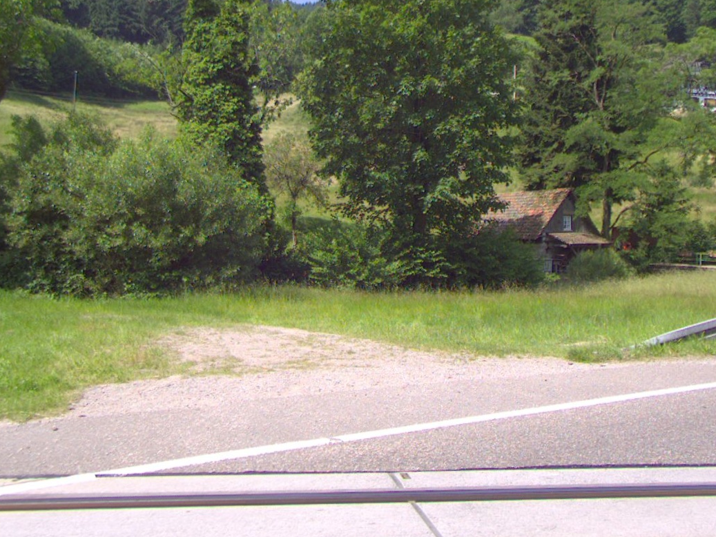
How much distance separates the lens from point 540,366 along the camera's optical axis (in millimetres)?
7608

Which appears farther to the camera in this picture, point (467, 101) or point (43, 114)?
point (467, 101)

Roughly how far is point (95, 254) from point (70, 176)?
235cm

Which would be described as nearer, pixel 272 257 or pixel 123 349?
pixel 123 349

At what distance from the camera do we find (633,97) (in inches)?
2094

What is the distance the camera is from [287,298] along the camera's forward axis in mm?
18408

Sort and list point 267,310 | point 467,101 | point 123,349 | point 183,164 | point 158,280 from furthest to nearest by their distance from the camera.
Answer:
point 467,101 → point 158,280 → point 183,164 → point 267,310 → point 123,349

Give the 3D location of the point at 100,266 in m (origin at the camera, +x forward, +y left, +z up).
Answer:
(20.03, 7.83, 0.04)

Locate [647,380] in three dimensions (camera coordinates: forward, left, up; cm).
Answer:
(708, -283, -105)

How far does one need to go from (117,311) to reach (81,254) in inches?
223

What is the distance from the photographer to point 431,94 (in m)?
28.5

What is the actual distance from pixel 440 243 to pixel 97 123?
1475 centimetres

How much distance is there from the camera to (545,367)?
7.56 meters

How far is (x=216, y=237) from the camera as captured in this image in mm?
18748

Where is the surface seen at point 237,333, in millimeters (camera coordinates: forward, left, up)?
(10629, 1909, -982)

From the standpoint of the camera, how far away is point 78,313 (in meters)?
13.6

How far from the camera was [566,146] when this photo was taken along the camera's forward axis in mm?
53069

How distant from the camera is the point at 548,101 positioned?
181 feet

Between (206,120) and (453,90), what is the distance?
11.5m

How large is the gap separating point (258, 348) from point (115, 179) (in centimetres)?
1086

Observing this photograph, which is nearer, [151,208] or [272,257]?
[151,208]

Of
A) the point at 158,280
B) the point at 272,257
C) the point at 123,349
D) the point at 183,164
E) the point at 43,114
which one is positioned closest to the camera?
the point at 123,349

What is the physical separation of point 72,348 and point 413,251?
68.3 ft
